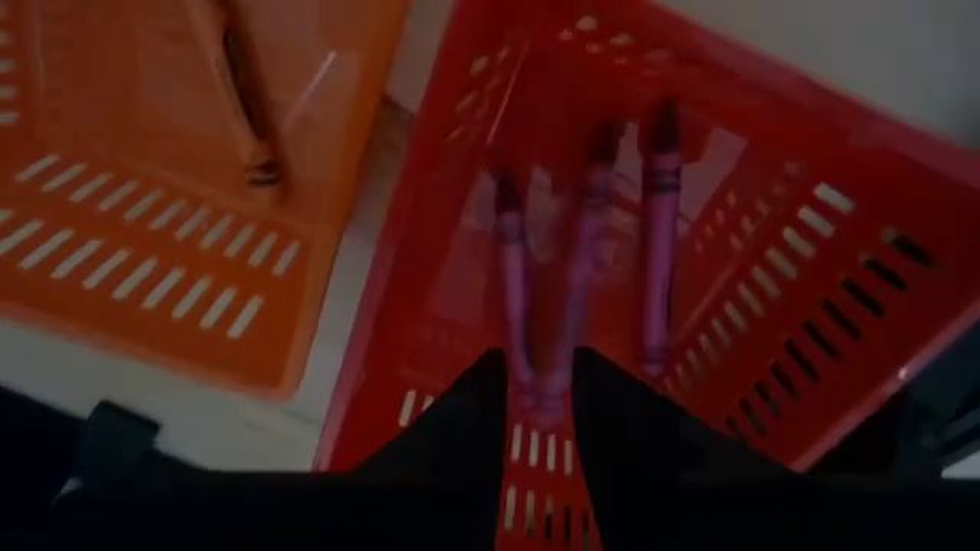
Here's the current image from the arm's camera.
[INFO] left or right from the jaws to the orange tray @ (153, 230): Left
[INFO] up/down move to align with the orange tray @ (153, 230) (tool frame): 2 cm up
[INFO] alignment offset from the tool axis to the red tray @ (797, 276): 7 cm right, 1 cm up
